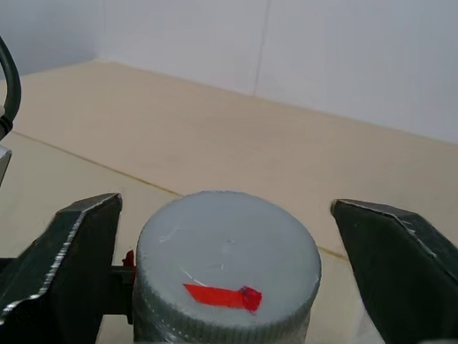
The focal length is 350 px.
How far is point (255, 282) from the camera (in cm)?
7.6
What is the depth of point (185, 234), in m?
0.086
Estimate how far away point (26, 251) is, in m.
0.065
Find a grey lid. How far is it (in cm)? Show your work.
Pixel: (226, 265)
Edges: (136, 257), (317, 290)
Apparent size = √((317 - 136)² + (290 - 257)²) = 184 px
True size ≈ 4.3 cm
Depth = focal length · true size / apparent size = 350 · 4.3 / 184 = 8.2 cm
